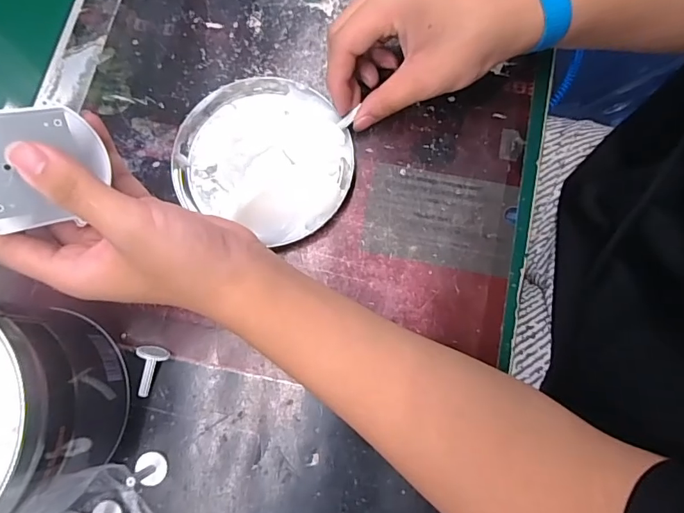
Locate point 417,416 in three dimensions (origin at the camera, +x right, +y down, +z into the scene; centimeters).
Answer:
(4.0, 8.5, 23.9)

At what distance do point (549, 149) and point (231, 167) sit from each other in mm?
374

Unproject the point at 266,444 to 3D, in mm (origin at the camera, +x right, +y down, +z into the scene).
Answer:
(-49, 124, 297)

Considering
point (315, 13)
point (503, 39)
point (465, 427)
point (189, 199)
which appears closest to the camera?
point (465, 427)

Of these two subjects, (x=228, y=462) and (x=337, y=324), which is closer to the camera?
(x=337, y=324)

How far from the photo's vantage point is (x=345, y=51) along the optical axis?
0.288 metres

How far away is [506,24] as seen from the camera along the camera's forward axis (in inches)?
11.09

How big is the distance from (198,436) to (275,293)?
0.133 m

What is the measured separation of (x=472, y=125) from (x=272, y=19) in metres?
0.181

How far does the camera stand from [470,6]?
0.275m

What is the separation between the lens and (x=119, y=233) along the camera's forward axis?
207 millimetres

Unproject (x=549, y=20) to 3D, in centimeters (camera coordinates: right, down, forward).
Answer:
(13.2, -15.0, 28.8)

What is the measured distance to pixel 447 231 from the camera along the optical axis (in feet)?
1.064

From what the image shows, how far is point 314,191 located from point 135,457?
21.5 cm

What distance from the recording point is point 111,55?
1.175ft

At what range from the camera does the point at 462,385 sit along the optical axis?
25.2cm

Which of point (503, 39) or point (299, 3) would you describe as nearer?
point (503, 39)

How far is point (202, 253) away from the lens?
22.2 centimetres

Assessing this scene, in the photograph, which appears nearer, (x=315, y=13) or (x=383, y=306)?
(x=383, y=306)

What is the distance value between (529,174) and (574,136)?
0.241 metres

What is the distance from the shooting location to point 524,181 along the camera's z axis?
1.096 ft

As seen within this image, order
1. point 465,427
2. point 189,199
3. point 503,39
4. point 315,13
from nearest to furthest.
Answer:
point 465,427
point 503,39
point 189,199
point 315,13

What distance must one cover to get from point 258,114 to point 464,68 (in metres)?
0.154
